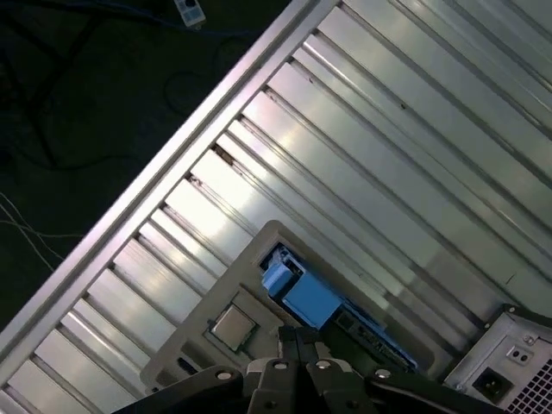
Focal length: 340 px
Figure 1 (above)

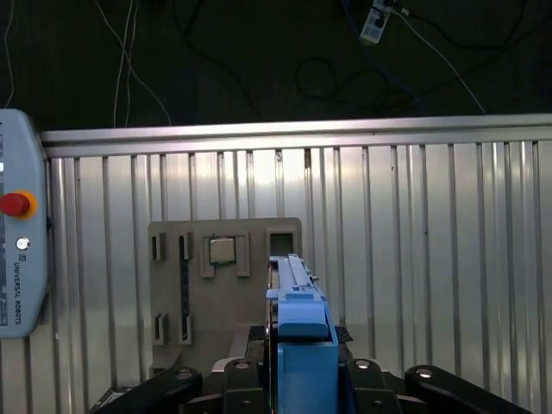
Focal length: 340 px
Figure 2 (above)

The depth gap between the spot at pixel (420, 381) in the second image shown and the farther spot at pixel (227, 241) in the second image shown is 35 cm.
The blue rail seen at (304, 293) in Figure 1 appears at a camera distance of 19 cm.
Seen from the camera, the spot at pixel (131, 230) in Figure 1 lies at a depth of 35 cm.
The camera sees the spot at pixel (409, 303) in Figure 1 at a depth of 35 cm.
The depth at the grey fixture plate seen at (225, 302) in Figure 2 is 46 cm.
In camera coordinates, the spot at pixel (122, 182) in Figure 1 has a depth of 117 cm.
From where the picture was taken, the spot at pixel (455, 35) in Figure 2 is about 132 cm away.
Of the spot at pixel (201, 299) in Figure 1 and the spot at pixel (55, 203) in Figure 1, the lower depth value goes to the spot at pixel (201, 299) in Figure 1.
